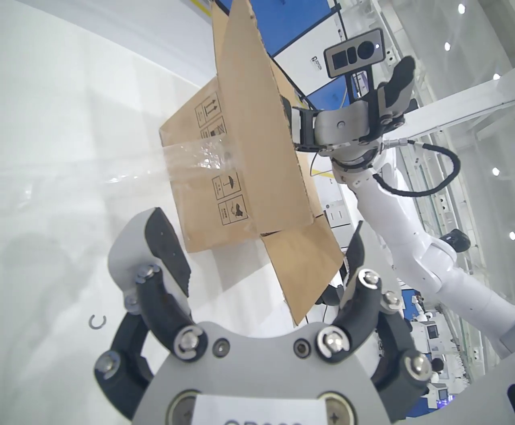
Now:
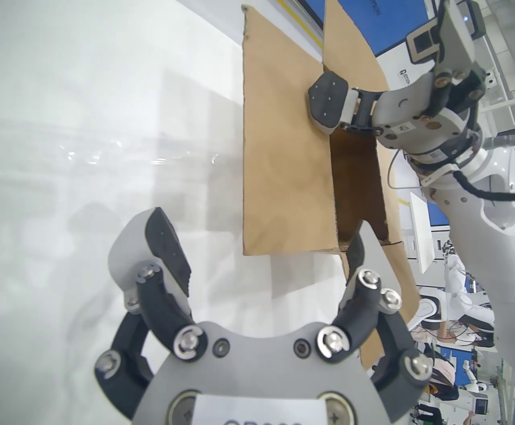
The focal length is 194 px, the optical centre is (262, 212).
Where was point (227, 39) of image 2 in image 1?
[123, 49]
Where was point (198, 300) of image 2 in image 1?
hidden
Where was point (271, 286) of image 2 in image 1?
[219, 280]
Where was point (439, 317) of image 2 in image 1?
hidden
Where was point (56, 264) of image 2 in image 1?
out of view
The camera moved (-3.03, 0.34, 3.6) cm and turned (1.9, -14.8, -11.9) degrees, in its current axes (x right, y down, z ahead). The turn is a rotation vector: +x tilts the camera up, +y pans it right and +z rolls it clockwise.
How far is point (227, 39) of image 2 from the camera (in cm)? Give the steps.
In image 1: (123, 49)
Lens distortion: too large to triangulate
Depth by eye ≈ 34.4 cm
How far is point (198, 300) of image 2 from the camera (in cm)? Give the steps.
In image 1: hidden, so can't triangulate
Depth by eye ≈ 25.9 cm
